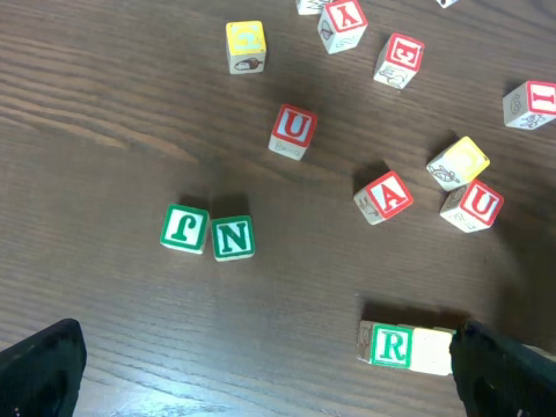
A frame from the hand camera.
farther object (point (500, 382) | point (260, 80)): point (260, 80)
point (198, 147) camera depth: 314 millimeters
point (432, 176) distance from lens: 335 millimeters
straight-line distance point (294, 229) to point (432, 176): 133 millimeters
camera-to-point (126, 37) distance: 327 millimeters
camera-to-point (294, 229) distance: 311 millimeters
